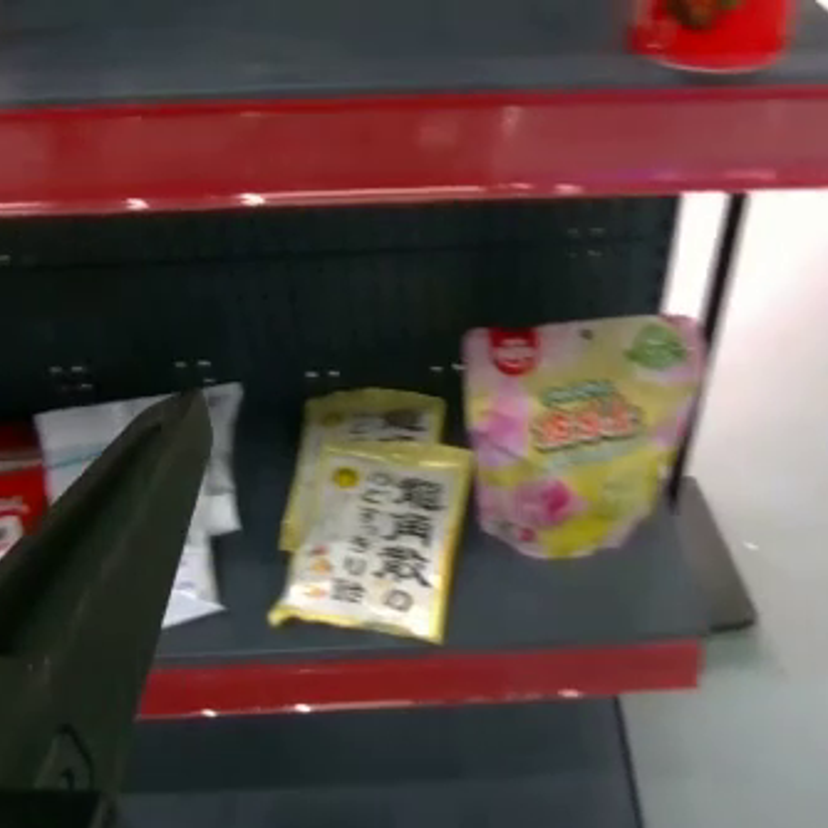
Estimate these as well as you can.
The yellow pack at (576, 385) measures 0.165 m across.
As the crow flies, the yellow pack at (576, 385) to the yellow pouch at (378, 546) is 0.210 m.
The breadth of the yellow pouch at (378, 546) is about 0.122 m.
In this image, the depth of the yellow pouch at (378, 546) is roughly 0.663 m.
